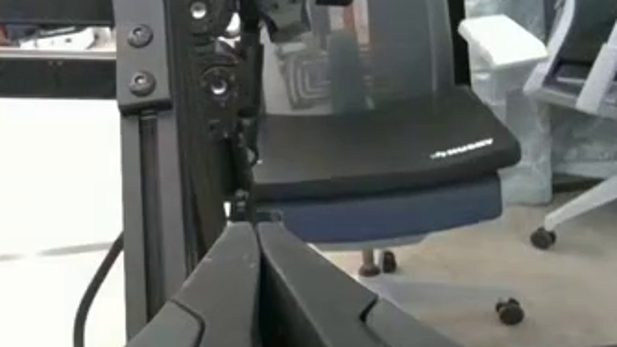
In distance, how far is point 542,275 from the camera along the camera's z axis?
67.54 inches

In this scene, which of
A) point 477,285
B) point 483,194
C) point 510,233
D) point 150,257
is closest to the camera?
point 150,257

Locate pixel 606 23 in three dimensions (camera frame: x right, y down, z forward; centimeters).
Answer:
(69.4, -35.8, 153.1)

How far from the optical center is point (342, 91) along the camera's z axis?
4.476ft

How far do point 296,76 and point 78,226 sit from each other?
1.34 meters

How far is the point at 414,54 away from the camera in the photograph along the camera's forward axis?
135.6 centimetres

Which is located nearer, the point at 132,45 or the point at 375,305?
the point at 375,305

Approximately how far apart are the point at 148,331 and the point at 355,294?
27 mm

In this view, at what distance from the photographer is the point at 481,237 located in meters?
1.91

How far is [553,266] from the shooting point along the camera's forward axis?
174.4 cm

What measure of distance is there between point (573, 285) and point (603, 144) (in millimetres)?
556

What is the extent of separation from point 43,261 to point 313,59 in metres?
1.35

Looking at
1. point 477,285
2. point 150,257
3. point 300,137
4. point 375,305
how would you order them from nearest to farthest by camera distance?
1. point 375,305
2. point 150,257
3. point 300,137
4. point 477,285

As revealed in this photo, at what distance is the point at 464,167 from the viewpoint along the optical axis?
1.10 metres

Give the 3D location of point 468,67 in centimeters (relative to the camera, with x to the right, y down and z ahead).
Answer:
(38.8, -26.6, 157.0)

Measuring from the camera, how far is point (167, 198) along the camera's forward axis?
24.3 centimetres

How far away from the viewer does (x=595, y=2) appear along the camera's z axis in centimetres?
151.6

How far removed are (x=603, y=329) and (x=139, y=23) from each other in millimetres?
1528

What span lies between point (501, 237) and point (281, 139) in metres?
0.92

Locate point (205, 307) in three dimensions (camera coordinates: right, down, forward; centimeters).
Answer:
(-1.2, 1.6, 7.1)

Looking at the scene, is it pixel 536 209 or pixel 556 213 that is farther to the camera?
pixel 536 209

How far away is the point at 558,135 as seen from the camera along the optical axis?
197.4 centimetres

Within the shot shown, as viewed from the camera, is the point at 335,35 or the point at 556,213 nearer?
the point at 335,35
